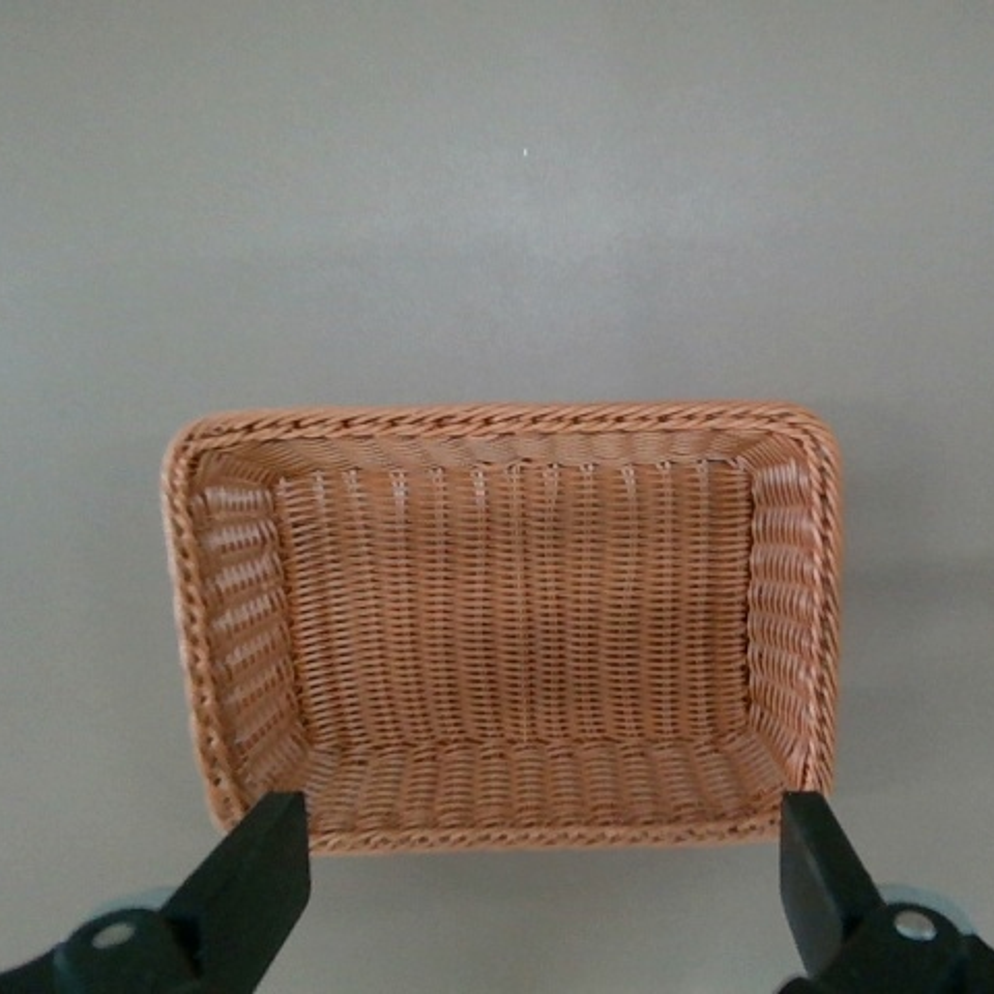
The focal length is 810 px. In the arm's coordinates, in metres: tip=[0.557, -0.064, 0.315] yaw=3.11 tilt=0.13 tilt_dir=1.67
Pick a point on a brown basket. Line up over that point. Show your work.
Brown basket: at (491, 626)
Where the gripper would land: (569, 502)
Offset right in the image ≈ -0.049 m
Offset up in the image ≈ -0.074 m
Image right, in the arm's axes = (cos(yaw), sin(yaw)) = (cos(3.11), sin(3.11)) = (-1.000, 0.032)
Image up, in the arm's axes = (-sin(yaw), cos(yaw)) = (-0.032, -1.000)
Move = offset right * image right + offset up * image up = -0.049 * (-1.000, 0.032) + (-0.074) * (-0.032, -1.000) = (0.051, 0.072) m
Goal = tip + move = (0.557, -0.064) + (0.051, 0.072) = (0.608, 0.008) m
Distance to move = sqrt(0.051^2 + 0.072^2) = 0.088 m
Lined up to begin with (within 0.02 m)? 0.088 >= 0.02, so no
